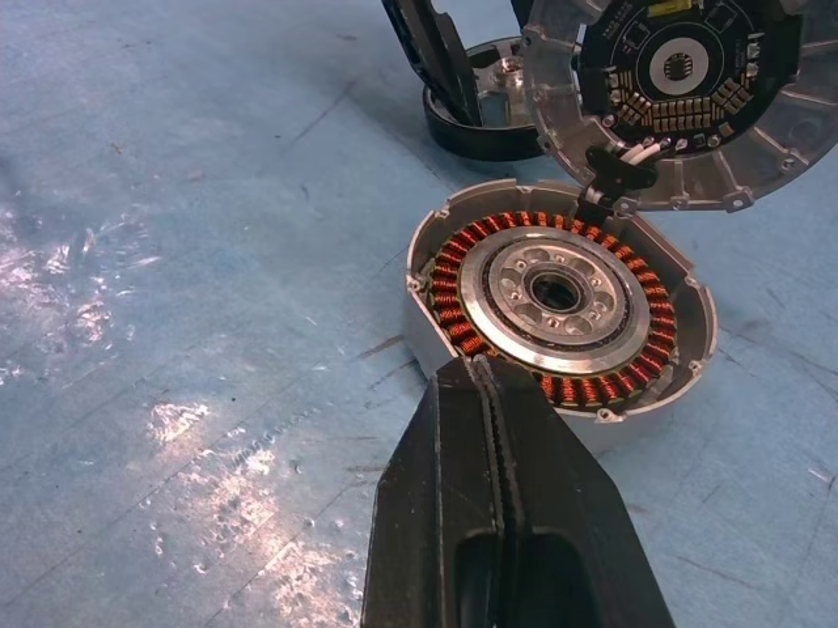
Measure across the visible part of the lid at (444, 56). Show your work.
Actual size ≈ 2.2 cm
Endpoints: (415, 70), (463, 48)
Apparent size = √((463 - 415)² + (70 - 48)²) = 53 px
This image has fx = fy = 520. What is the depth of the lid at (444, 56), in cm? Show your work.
Distance from the camera = focal length × actual size / apparent size = 520 × 2.2 / 53 = 21.6 cm
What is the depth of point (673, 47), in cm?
13.4
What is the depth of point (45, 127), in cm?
20.7
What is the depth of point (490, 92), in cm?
23.0
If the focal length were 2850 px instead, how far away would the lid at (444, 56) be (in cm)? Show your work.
Distance from the camera = focal length × actual size / apparent size = 2850 × 2.2 / 53 = 118.3 cm
